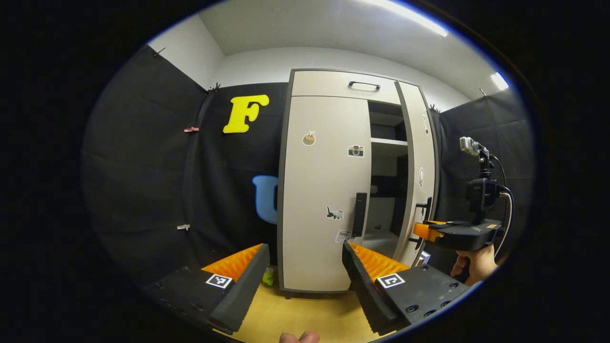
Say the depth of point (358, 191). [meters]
~0.424 meters
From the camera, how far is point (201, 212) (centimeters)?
~82.3 centimeters
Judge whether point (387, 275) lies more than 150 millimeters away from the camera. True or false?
false
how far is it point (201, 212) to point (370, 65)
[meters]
~1.923 meters
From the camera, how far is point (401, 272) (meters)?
~0.065 meters
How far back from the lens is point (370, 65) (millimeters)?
~961 millimeters
